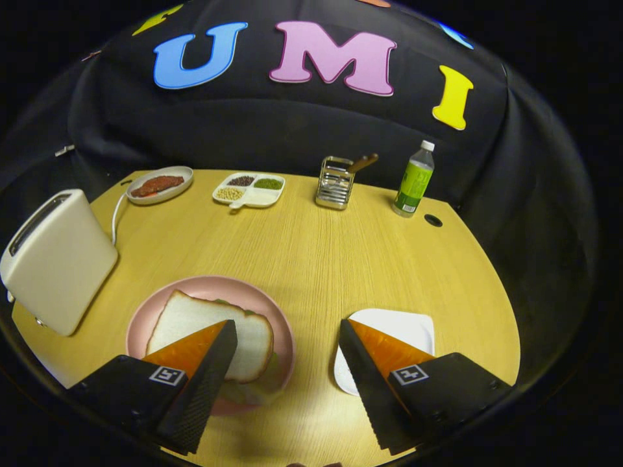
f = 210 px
Say the depth of point column 322, row 100. Report lengths in centimetres. Reply in plain English.
48.6 cm or so.

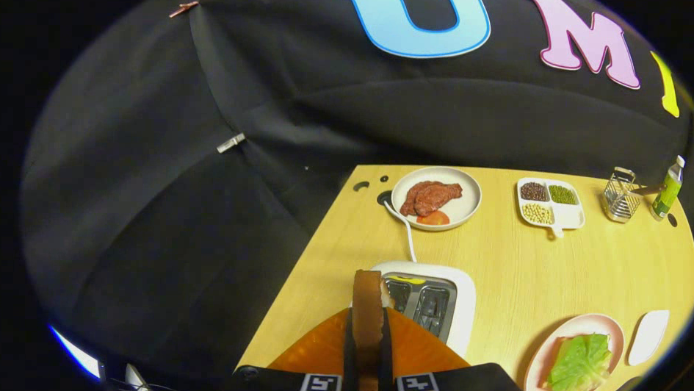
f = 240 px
Say the depth of point column 559, row 245. Report lengths in centimetres. Reply in plain English.
31.8 cm or so.

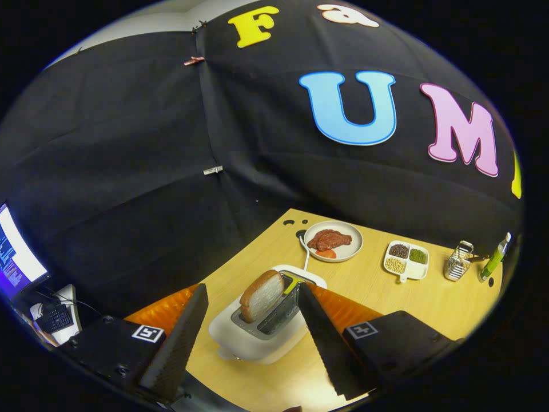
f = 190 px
Say the depth of point column 349, row 272. Report lengths in centimetres. Reply in plain English.
48.2 cm or so.

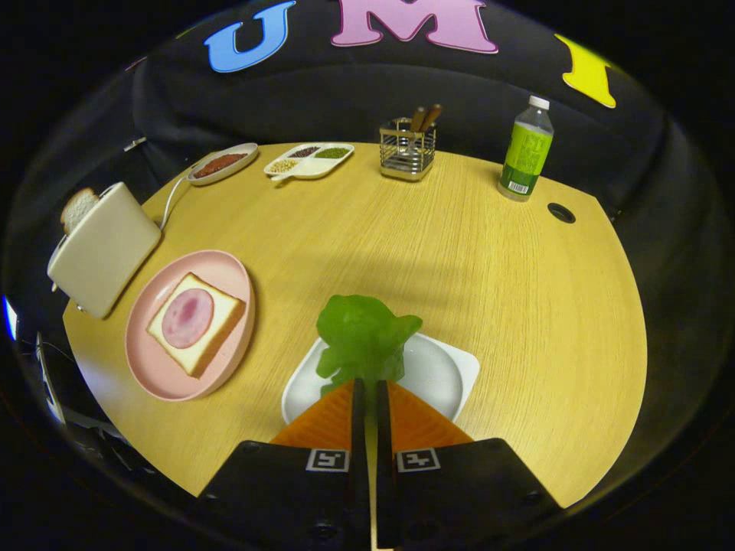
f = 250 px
Say the depth of point column 235, row 297. Report lengths in centimetres. Reply in plain English.
26.2 cm or so.

